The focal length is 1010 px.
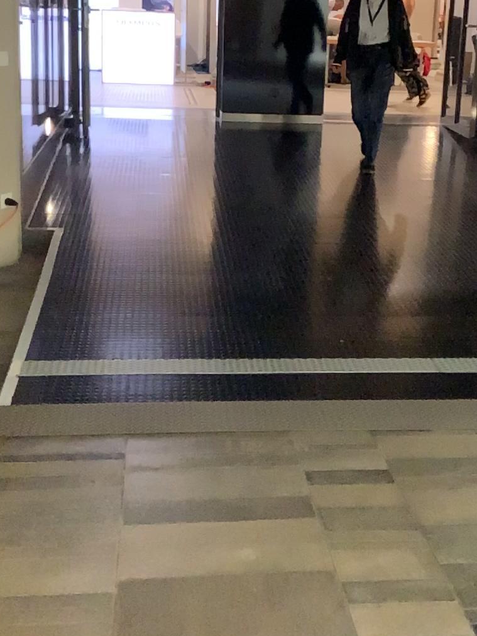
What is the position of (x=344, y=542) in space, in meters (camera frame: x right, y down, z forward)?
(0.31, 0.66, 3.02)

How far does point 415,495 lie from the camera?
3.31 meters

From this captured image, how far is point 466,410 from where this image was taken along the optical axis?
402 centimetres

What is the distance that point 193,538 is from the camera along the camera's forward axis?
303cm

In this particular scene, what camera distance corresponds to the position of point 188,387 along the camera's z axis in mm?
4138

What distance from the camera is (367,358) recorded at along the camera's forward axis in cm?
444

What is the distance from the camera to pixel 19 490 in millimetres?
3299

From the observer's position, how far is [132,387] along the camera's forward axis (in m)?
4.11

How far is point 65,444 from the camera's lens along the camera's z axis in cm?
364

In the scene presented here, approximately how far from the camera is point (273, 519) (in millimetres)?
3146
